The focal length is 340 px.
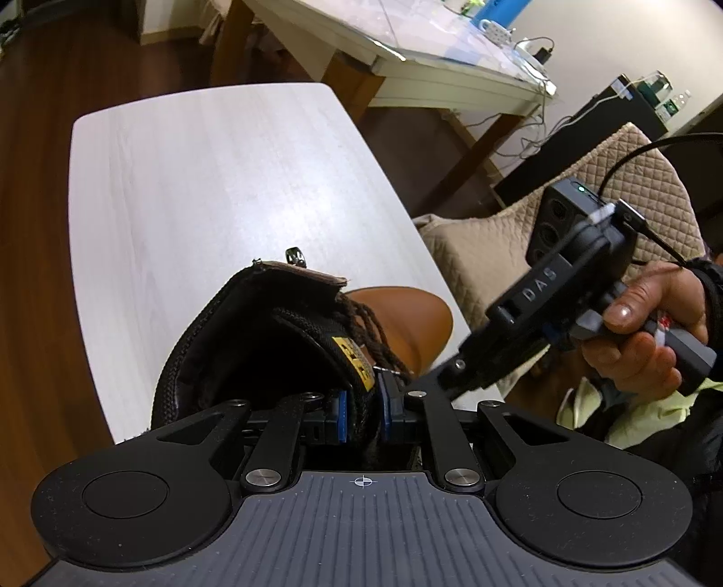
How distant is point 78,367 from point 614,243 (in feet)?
3.53

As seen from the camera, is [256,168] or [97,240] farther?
[256,168]

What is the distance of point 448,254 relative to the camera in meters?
0.80

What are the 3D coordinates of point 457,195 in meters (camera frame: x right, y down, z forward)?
(0.489, -0.484, 1.596)

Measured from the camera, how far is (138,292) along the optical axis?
26.2cm

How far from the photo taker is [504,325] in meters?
0.17

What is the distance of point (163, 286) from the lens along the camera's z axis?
27.5 cm

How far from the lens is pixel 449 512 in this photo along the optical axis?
0.05m

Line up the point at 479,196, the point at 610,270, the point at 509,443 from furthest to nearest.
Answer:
the point at 479,196 > the point at 610,270 > the point at 509,443

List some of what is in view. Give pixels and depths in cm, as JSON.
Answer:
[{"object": "quilted beige chair", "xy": [485, 244], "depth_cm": 85.0}, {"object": "white table", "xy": [203, 190], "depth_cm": 32.1}, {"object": "larger table", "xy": [429, 54], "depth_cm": 52.5}]

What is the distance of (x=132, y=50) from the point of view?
1126 mm

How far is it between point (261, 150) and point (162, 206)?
0.14 meters

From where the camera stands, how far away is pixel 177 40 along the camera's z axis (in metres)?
1.27

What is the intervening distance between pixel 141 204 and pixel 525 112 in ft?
4.10

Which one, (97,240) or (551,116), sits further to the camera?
(551,116)

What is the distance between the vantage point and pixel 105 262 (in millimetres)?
254

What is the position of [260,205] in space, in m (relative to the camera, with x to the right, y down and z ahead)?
(-0.107, -0.093, 0.342)

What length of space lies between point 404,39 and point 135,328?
2.097 feet
